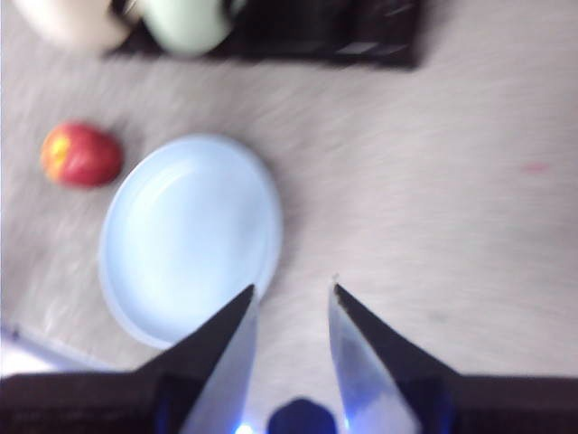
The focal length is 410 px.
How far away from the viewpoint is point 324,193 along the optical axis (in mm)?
359

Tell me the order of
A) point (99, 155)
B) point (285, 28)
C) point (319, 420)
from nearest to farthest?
point (319, 420)
point (285, 28)
point (99, 155)

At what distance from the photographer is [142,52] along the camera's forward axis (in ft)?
1.56

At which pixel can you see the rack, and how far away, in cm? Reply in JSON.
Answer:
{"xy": [298, 27], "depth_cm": 38.9}

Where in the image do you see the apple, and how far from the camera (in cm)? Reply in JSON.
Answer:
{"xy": [81, 154], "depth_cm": 41.3}

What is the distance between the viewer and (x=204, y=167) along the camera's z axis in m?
0.41

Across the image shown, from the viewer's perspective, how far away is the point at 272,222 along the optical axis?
0.37m

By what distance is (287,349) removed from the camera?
0.34 metres

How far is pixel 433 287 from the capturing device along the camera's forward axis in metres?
0.31

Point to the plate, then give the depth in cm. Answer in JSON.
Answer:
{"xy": [190, 234], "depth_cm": 40.6}

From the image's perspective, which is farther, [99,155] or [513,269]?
[99,155]

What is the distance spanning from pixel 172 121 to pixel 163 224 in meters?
0.12

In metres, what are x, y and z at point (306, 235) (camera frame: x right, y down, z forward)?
(0.009, 0.017, 0.358)

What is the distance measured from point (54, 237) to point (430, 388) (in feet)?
1.69

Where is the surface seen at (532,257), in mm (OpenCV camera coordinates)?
(166, 29, 288)

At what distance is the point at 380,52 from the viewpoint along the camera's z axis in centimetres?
34.2

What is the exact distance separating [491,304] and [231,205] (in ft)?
0.78

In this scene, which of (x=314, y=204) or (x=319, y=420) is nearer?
(x=319, y=420)

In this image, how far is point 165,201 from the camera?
16.75 inches

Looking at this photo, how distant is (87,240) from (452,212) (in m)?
0.38
